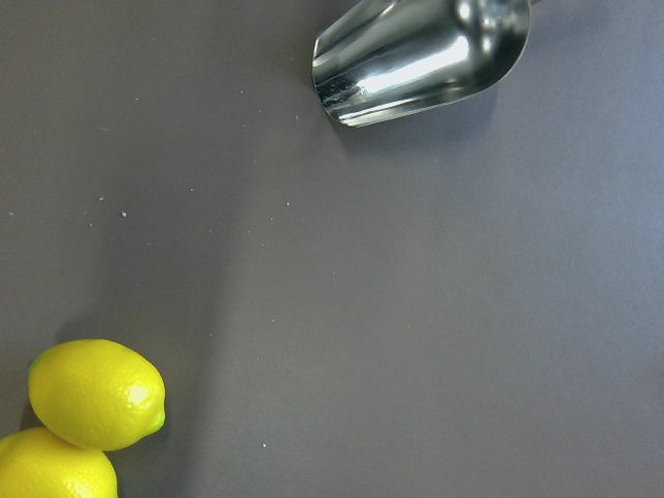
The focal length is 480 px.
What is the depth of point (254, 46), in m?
0.349
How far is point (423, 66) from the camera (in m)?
0.336
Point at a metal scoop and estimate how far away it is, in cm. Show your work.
Location: (397, 57)
Opposite edges: (312, 63), (515, 63)
Size in the image = 515 - 312 = 203 px
True size: about 13.8 cm
Depth = focal length * true size / size in the image = 480 * 13.8 / 203 = 32.6 cm
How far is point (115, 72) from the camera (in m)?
0.345
